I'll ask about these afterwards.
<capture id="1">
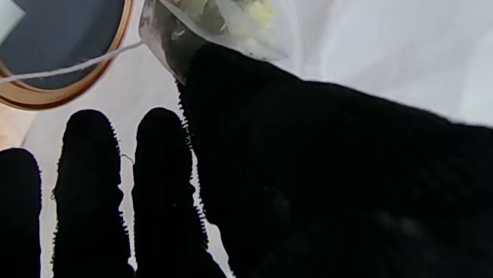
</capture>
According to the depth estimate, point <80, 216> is 10.2 cm from the camera.
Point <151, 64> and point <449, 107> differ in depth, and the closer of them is point <449, 107>.
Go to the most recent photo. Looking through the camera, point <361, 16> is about 33.9 cm away.
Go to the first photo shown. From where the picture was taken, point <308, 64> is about 33.3 cm away.
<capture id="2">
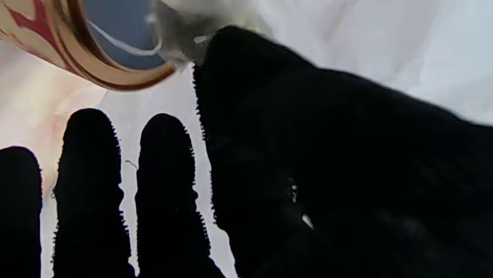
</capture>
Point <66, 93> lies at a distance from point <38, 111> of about 3.1 cm.
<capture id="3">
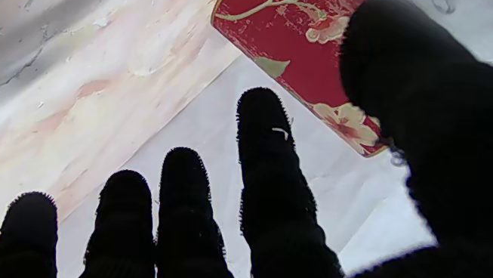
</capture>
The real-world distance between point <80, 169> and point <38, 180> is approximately 6.2 cm.
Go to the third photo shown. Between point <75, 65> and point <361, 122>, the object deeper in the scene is point <361, 122>.
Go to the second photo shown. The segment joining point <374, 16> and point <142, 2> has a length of 24.0 cm.
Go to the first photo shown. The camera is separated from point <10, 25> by 13.2 cm.
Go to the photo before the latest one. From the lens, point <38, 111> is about 33.1 cm away.
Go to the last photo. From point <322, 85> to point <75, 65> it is 18.5 cm.
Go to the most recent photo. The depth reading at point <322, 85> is 32.4 cm.
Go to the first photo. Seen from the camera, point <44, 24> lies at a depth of 14.8 cm.
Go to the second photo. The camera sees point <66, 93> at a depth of 35.1 cm.
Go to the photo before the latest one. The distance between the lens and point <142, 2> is 14.0 cm.
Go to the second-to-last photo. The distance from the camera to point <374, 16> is 33.4 cm.
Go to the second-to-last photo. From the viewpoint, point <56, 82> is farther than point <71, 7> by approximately 21.9 cm.
